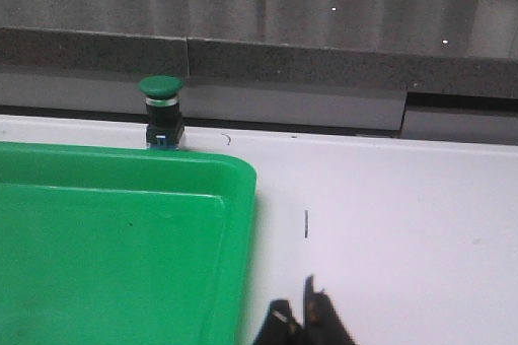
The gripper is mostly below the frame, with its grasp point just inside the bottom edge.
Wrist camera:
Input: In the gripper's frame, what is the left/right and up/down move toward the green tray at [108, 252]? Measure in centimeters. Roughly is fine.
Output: The gripper should go 14 centimetres to the left and 9 centimetres down.
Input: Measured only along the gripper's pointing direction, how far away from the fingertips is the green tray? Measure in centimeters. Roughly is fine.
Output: Looks like 22 centimetres.
